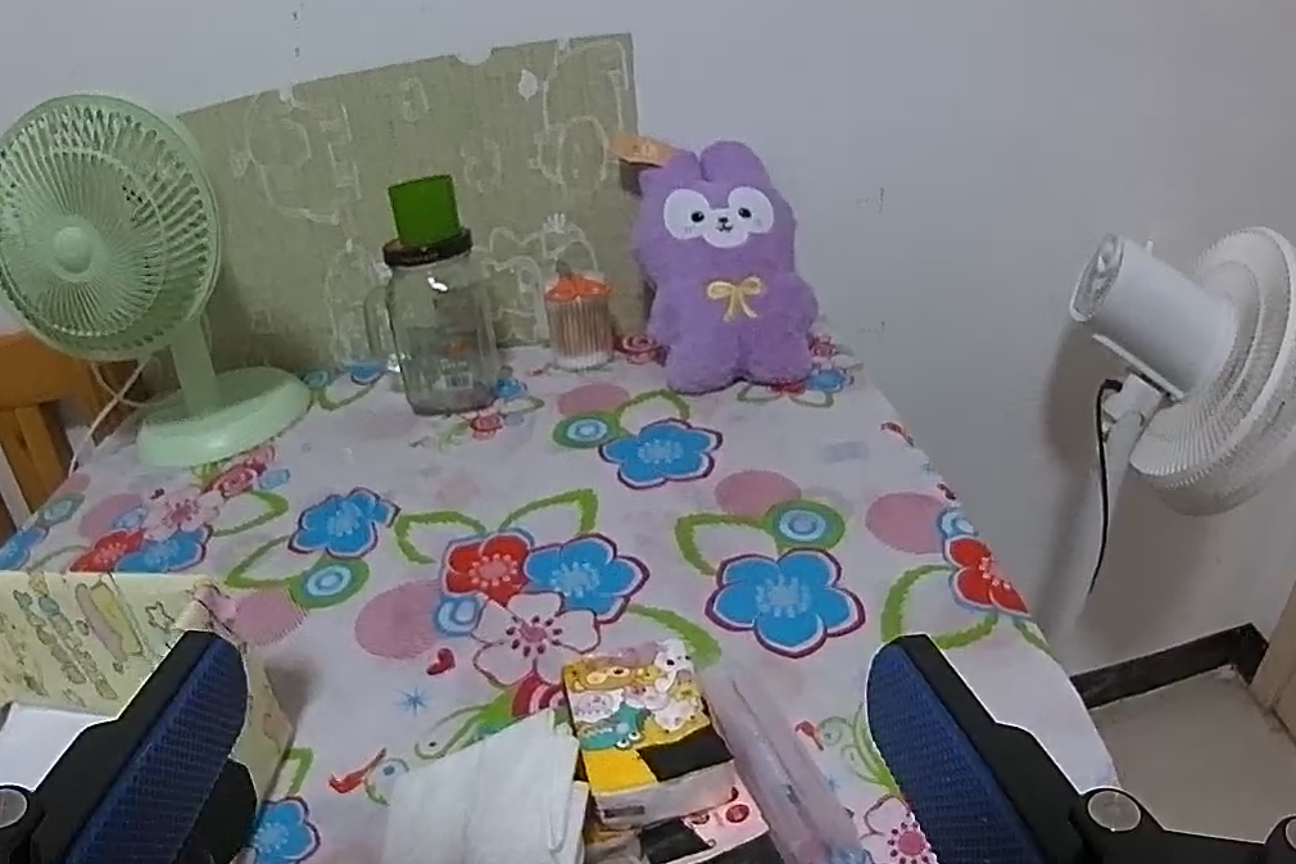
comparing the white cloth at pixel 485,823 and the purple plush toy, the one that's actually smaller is the white cloth.
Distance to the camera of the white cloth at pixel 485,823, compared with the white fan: closer.
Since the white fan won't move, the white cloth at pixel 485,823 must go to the right in the image to meet it.
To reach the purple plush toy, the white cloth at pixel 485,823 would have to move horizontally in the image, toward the right.
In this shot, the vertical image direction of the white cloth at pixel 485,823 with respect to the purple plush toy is down.
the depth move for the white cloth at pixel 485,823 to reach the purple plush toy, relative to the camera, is farther
